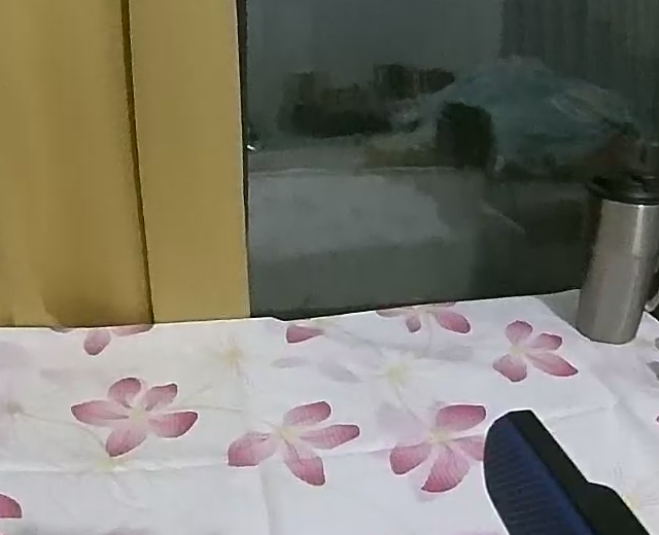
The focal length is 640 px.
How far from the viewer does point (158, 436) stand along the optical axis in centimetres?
46.1

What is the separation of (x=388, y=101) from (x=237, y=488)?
0.557 m

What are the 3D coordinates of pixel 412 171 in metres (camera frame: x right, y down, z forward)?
(0.116, -0.131, 0.870)

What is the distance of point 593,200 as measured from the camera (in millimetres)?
564

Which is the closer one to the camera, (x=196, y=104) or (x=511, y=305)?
(x=196, y=104)

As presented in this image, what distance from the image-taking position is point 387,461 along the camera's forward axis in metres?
0.442

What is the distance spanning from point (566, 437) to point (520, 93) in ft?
1.976

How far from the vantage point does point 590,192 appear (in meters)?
0.574

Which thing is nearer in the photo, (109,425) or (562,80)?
(109,425)

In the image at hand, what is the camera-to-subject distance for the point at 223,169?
545 millimetres

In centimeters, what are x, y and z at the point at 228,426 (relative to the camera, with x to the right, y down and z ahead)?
(-7.6, 12.3, 47.9)

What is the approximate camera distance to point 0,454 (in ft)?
1.374

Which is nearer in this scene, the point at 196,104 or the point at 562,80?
the point at 196,104

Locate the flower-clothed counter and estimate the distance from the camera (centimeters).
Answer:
(330,380), 54.1 centimeters

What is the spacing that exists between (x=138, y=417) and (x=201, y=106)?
261 millimetres

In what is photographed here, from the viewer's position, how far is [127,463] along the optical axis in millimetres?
430

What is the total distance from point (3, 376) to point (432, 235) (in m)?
0.597

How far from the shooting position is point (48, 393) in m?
0.501
